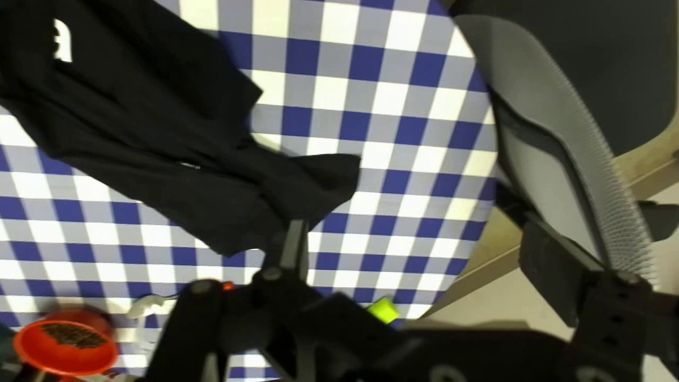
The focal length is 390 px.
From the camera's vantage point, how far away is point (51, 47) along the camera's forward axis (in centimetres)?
44.0

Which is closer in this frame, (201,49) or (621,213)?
(621,213)

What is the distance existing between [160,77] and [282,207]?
9.58 inches

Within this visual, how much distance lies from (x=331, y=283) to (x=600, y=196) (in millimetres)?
501

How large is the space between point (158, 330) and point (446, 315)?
1.430 meters

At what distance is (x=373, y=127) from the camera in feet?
1.797

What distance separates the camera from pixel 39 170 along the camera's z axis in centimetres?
54.4

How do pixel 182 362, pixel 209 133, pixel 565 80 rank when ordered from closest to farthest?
pixel 182 362, pixel 565 80, pixel 209 133

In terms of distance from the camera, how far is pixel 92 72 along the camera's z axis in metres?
0.456

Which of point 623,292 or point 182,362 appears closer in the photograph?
point 182,362

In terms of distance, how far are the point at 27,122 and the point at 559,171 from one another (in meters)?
0.611

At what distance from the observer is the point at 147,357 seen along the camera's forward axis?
808 millimetres

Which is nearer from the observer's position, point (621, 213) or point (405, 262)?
point (621, 213)

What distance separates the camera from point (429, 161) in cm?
59.0

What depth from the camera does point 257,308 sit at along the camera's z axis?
11.0cm

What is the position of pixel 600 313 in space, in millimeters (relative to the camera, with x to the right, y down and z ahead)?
(62, 29, 93)

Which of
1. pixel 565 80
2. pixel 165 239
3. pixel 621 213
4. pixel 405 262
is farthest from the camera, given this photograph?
pixel 405 262

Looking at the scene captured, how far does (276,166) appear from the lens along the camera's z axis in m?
0.552

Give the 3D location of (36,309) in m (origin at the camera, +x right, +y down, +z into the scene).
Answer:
(-0.549, 0.215, 0.707)

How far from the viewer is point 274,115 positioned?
20.64 inches

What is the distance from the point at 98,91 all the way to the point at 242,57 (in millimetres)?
175

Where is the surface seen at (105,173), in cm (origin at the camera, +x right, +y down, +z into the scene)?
(-31.9, -2.5, 53.0)

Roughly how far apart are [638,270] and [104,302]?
79.3 cm
